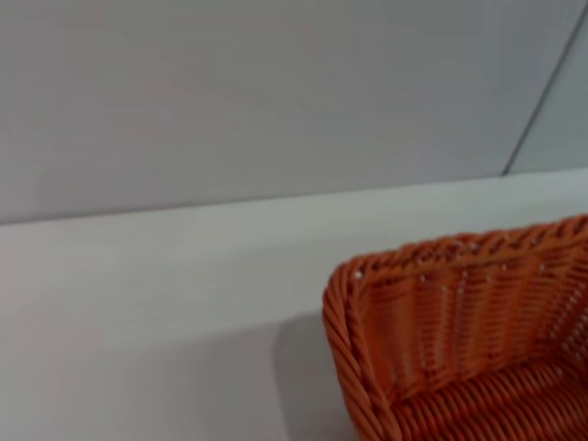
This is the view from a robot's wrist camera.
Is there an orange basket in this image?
yep
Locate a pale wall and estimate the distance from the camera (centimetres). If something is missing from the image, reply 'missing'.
x=275, y=75, 38.1 centimeters
